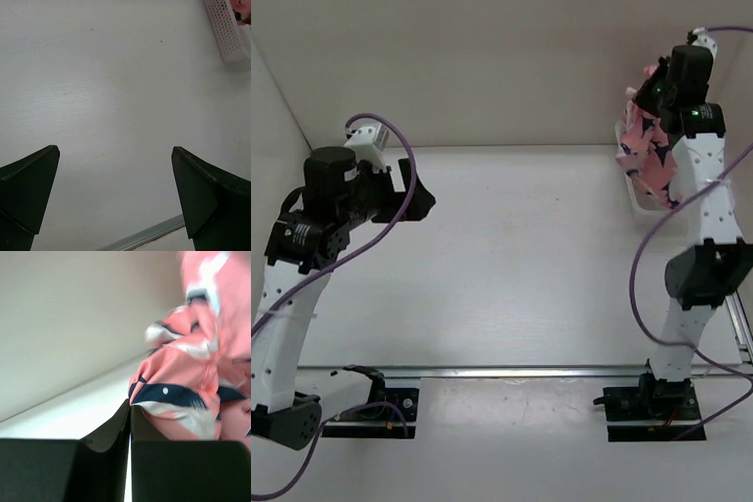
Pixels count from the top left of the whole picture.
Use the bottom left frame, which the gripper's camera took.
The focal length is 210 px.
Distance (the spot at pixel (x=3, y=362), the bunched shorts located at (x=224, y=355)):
0.421 m
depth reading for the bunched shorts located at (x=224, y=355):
0.151 m
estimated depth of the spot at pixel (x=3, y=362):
0.425 m
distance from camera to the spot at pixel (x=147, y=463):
0.031 m
